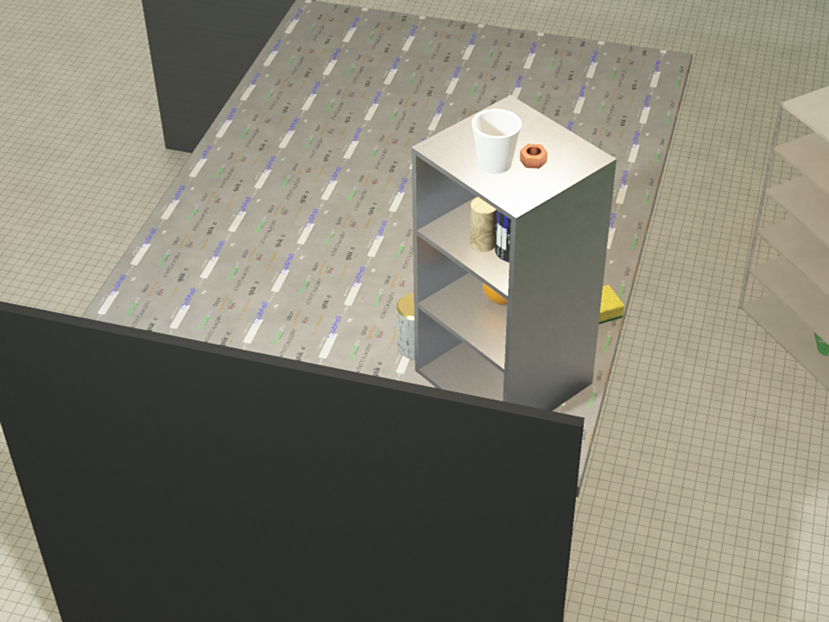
The nut at column 533, row 155 sits 7.2 feet from the camera.
Measured from the camera, the cup at column 496, row 139 is 7.0 feet away.
The distance of the cylinder at column 482, row 225 from the surface at column 572, row 369 is about 1.2 feet.
Between the cup at column 496, row 139 and the surface at column 452, row 381, the distance is 1.9 feet.
The depth of the cylinder at column 482, row 225 is 7.5 feet.
